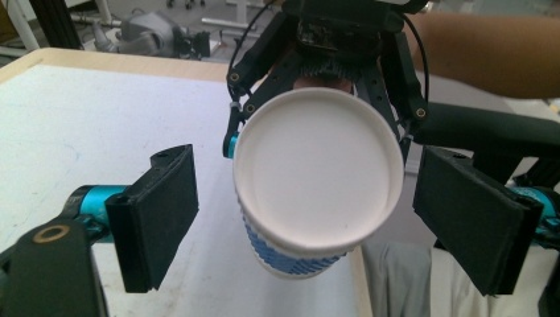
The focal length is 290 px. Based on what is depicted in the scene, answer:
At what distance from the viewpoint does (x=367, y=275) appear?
33.7cm

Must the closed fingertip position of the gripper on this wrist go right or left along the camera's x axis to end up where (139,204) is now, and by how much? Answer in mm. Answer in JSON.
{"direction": "left", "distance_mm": 43}

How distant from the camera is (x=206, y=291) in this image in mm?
229

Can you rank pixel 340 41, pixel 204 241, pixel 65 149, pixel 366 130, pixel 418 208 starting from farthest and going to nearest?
pixel 65 149
pixel 204 241
pixel 340 41
pixel 366 130
pixel 418 208

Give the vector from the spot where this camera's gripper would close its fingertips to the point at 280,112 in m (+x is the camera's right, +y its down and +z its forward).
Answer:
(-0.010, -0.024, 0.003)

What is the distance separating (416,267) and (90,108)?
0.488 meters

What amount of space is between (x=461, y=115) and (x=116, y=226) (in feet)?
1.346

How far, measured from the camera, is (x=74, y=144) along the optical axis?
35.3cm

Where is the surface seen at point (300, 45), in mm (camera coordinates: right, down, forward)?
(12, -64, 163)

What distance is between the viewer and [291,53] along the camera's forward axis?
6.61 inches

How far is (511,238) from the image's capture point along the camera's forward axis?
0.213 feet

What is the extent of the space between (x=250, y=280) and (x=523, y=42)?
33.0 centimetres

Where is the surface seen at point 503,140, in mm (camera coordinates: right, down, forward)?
(274, -20, 346)

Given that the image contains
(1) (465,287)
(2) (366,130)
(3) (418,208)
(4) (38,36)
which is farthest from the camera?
(4) (38,36)

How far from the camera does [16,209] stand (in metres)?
0.276

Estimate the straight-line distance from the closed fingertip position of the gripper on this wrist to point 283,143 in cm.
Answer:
1.6

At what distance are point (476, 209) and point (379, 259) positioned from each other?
303 millimetres

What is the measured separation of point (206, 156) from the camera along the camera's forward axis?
1.157 feet

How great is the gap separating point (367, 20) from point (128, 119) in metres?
0.362

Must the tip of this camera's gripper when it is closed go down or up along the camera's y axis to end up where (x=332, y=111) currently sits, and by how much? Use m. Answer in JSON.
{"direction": "up", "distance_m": 0.026}

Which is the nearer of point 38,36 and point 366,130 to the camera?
point 366,130

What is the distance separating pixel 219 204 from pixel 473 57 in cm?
29.0

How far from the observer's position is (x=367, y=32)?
157mm

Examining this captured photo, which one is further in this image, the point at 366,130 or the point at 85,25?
the point at 85,25

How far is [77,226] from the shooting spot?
6.2 centimetres

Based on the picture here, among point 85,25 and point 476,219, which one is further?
point 85,25

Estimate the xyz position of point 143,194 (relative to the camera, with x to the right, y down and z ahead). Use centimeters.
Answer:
(-3.3, 0.9, 6.9)
